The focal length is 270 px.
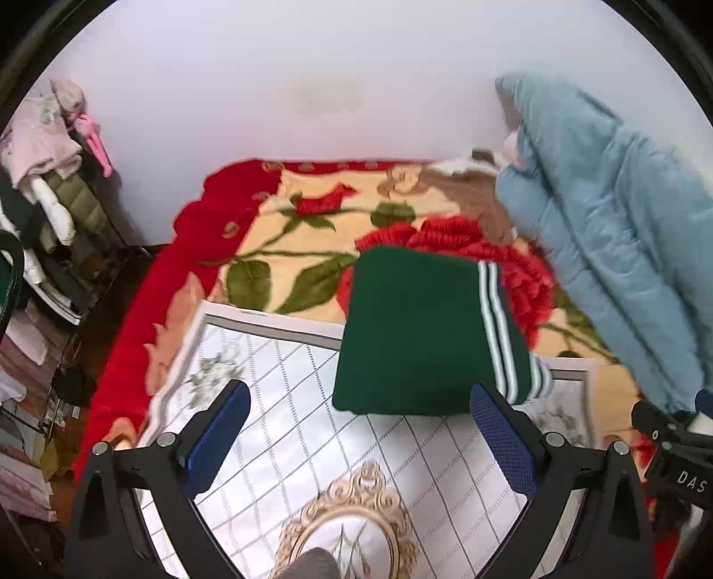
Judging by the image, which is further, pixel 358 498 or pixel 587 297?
pixel 587 297

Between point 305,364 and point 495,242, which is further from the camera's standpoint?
point 495,242

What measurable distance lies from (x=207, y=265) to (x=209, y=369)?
0.274m

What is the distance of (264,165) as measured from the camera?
0.834 m

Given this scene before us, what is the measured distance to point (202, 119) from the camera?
2.306 feet

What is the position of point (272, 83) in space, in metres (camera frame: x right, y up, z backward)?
(-0.269, 0.688, -0.617)

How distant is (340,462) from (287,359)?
0.634ft

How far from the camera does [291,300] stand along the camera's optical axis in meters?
0.517

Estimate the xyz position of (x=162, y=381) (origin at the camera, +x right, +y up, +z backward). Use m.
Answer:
(-0.379, -0.153, -0.413)

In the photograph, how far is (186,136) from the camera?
753 millimetres

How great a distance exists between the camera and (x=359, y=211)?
66.8 cm

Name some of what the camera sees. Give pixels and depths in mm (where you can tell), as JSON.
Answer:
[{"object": "dark green garment", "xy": [414, 329], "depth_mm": 386}, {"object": "light blue padded jacket", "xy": [614, 232]}, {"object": "rose blanket", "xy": [285, 240], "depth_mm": 620}, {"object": "white patterned mat", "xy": [311, 401], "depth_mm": 397}, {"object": "rack", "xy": [48, 187]}]

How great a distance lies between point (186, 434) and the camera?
0.227 feet

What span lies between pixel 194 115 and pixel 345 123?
0.573 meters

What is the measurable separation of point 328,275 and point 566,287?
20.52 inches

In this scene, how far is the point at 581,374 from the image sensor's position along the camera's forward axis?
14.50 inches

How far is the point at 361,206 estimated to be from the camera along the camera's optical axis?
26.66 inches

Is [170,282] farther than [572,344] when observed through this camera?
Yes
